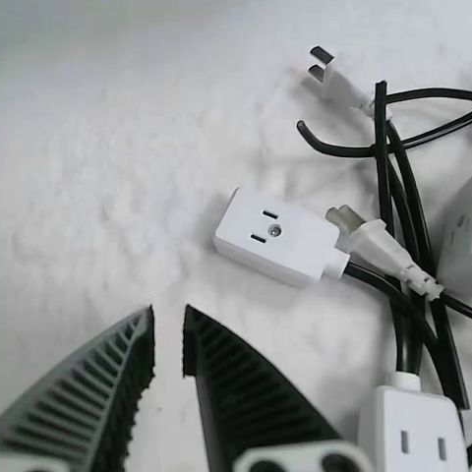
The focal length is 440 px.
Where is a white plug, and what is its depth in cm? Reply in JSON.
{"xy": [467, 255], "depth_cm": 16.2}
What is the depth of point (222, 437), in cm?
8.4
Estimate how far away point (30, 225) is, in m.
0.243
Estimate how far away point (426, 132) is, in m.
0.215
